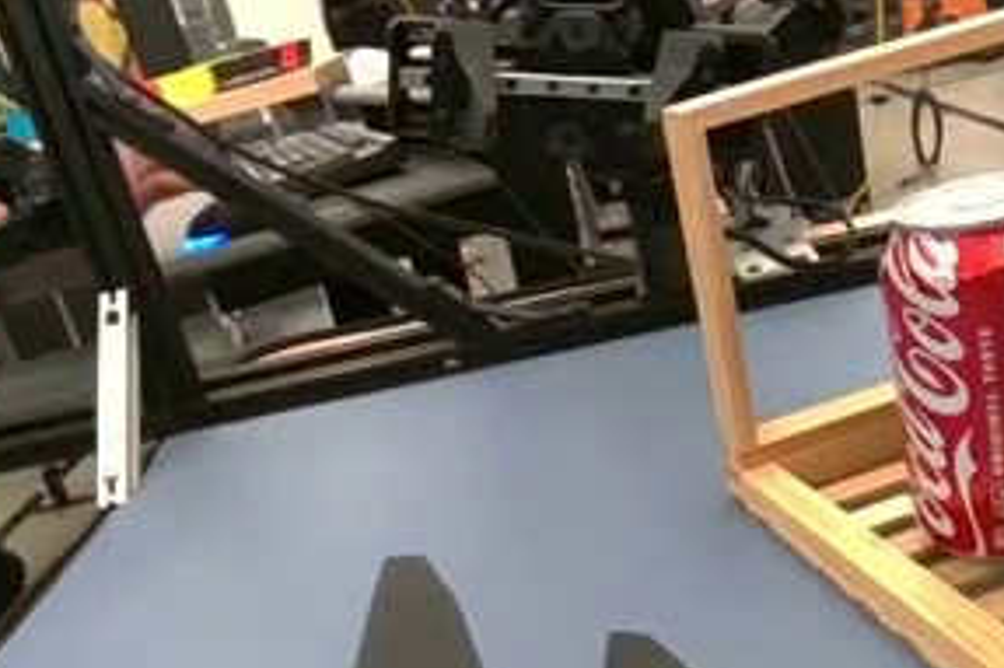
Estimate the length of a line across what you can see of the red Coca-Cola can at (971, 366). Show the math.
Actual span: about 13.3 cm
Endpoints: (966, 553), (977, 175)
Span in pixels = sqrt((977 - 966)^2 + (553 - 175)^2) = 378 px
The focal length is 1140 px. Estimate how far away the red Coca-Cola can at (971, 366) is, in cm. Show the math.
Depth = focal length * actual span / span in pixels = 1140 * 13.3 / 378 = 40.1 cm
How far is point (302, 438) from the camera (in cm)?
77.3
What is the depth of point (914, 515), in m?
0.455
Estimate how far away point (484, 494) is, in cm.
60.7
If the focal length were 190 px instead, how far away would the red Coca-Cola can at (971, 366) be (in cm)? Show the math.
Depth = focal length * actual span / span in pixels = 190 * 13.3 / 378 = 6.7 cm
